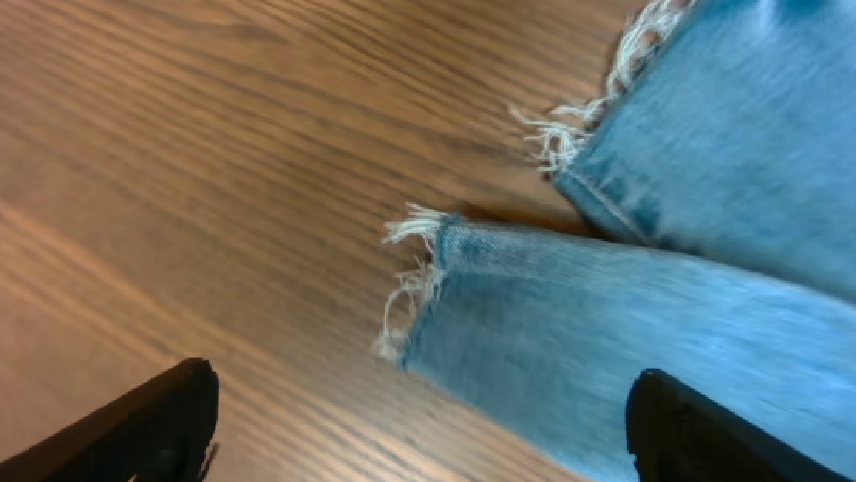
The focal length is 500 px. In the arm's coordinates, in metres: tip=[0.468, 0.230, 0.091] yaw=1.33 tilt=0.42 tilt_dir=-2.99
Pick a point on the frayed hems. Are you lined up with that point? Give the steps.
Frayed hems: at (445, 244)
Spot straight below the gripper: (468, 282)
Error right in the picture ≈ -0.009 m
Error up in the picture ≈ 0.014 m
Picture right, in the arm's axes = (cos(yaw), sin(yaw)) = (cos(1.33), sin(1.33)) = (0.238, 0.971)
Picture up, in the arm's axes = (-sin(yaw), cos(yaw)) = (-0.971, 0.238)
Move = error right · picture right + error up · picture up = -0.009 · (0.238, 0.971) + 0.014 · (-0.971, 0.238) = (-0.016, -0.005) m
Goal = tip + move = (0.468, 0.230) + (-0.016, -0.005) = (0.452, 0.225) m
Distance to move = √((-0.016)² + (-0.005)²) = 0.017 m
Lined up (within 0.02 m)? 0.017 < 0.02, so yes
